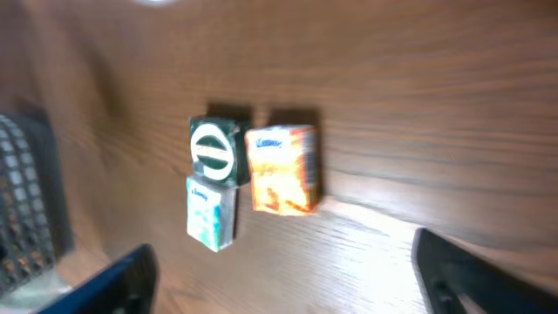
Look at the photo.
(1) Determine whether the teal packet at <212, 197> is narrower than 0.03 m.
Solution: Nope.
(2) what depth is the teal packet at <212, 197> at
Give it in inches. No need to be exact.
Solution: 11 in.
